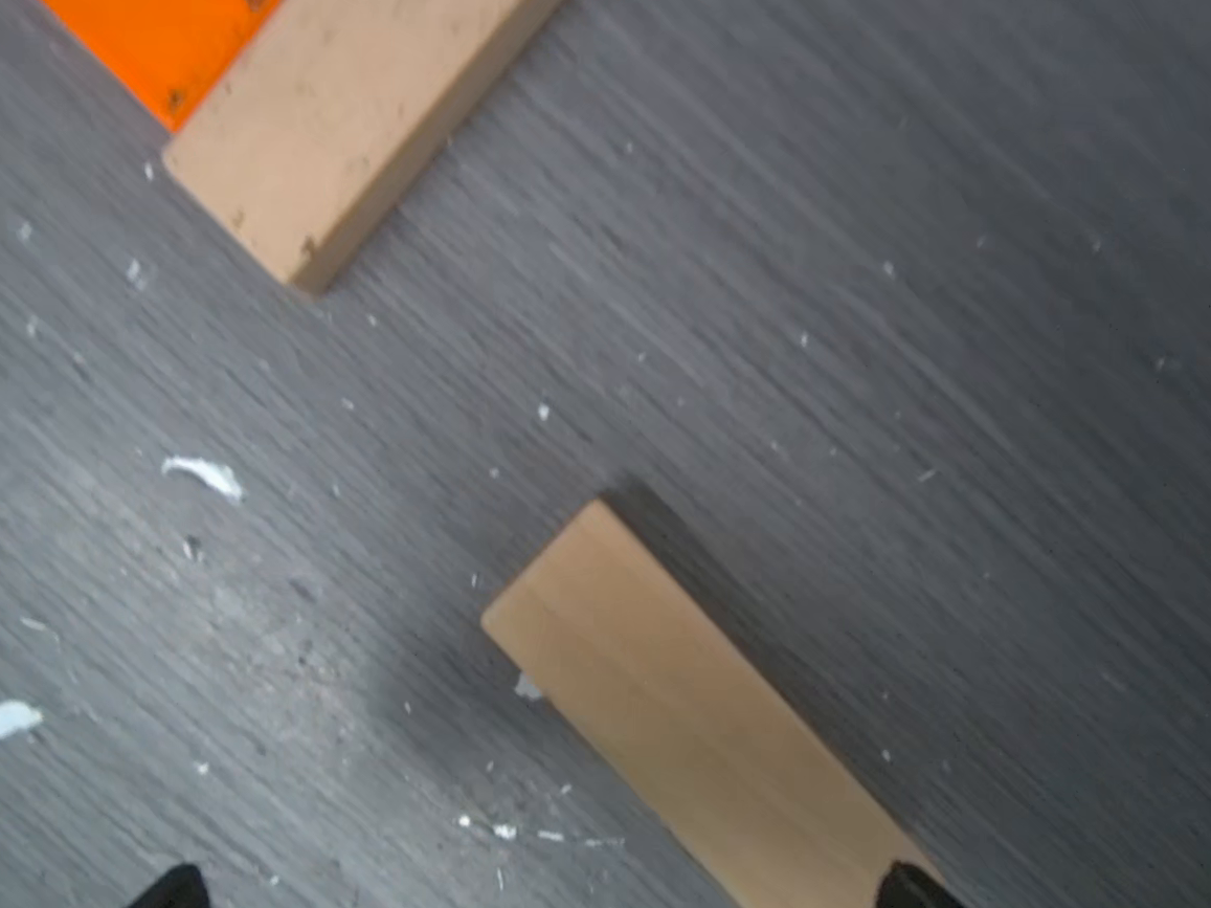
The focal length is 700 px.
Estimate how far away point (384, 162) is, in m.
0.117
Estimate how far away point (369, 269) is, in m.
0.132
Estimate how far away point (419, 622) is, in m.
0.137
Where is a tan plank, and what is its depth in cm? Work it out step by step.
Position in the image: (597, 624)
Endpoints: (649, 804), (773, 690)
Size in the image = √((773 − 649)² + (804 − 690)²) = 168 px
Physical size ≈ 2.9 cm
Distance from the camera = focal length × physical size ÷ size in the image = 700 × 2.9 ÷ 168 = 12.1 cm
